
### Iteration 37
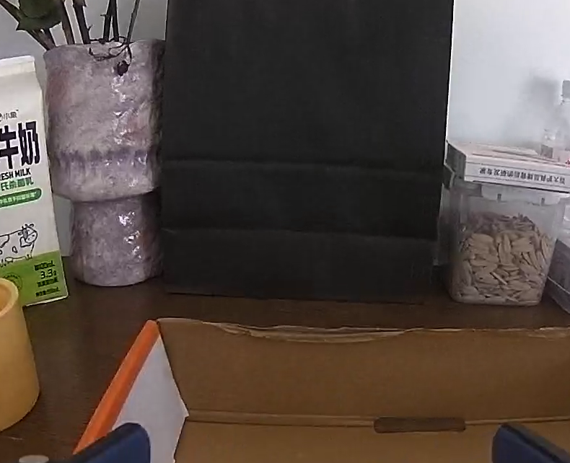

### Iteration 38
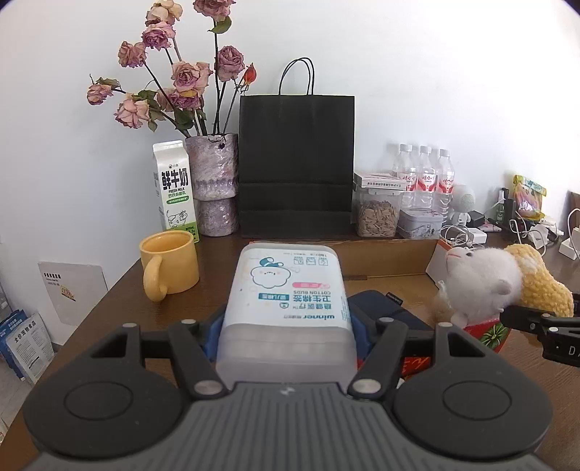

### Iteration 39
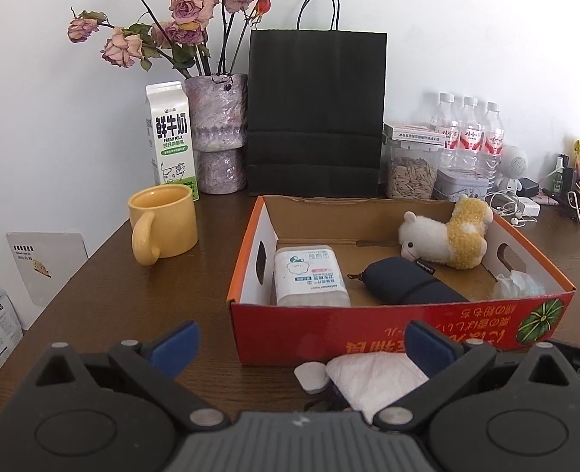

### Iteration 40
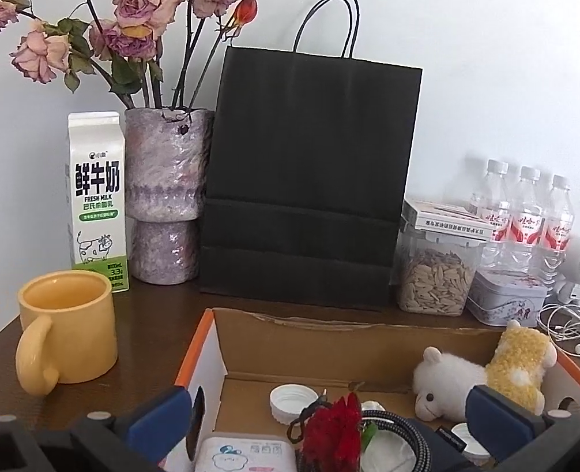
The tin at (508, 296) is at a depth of 0.54 metres.
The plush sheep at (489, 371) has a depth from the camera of 0.33 metres.
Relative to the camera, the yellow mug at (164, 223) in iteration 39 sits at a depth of 0.40 metres.
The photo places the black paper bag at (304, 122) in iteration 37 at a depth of 0.47 metres.
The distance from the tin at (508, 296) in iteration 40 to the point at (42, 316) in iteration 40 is 0.56 metres.
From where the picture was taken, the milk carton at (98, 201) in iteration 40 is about 0.50 metres away.
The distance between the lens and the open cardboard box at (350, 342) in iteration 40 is 0.37 metres.
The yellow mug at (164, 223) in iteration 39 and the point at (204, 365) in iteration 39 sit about 0.21 metres from each other.
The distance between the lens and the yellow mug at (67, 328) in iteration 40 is 0.33 metres.
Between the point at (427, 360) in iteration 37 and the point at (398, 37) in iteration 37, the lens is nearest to the point at (427, 360) in iteration 37.
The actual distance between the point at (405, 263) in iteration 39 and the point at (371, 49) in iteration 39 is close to 0.40 metres.
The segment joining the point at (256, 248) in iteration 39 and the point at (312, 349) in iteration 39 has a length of 0.13 metres.
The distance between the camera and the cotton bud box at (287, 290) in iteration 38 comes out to 0.13 metres.
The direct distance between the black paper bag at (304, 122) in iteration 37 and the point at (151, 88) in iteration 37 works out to 0.15 metres.
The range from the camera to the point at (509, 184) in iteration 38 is 0.68 metres.
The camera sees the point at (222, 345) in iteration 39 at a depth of 0.28 metres.
